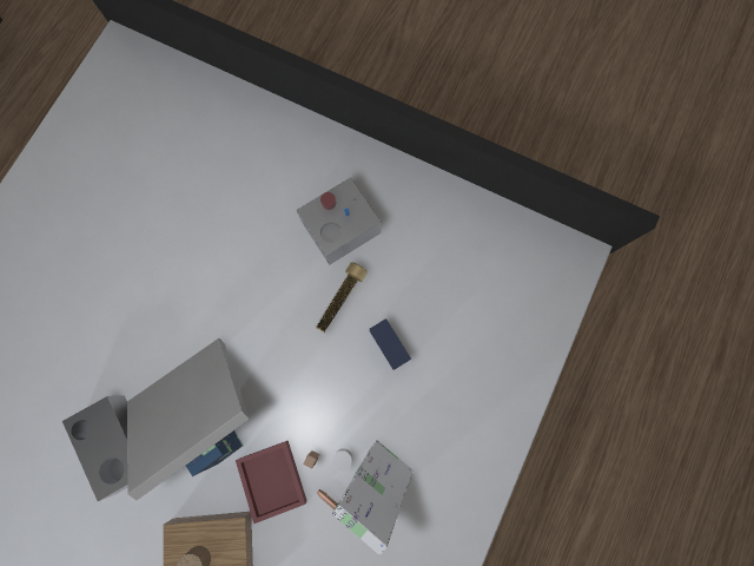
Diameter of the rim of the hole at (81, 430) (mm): 27
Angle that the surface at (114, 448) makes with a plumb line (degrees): 90
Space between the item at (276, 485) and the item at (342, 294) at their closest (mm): 166
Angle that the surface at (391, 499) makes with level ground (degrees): 69
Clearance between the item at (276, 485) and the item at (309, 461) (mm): 19
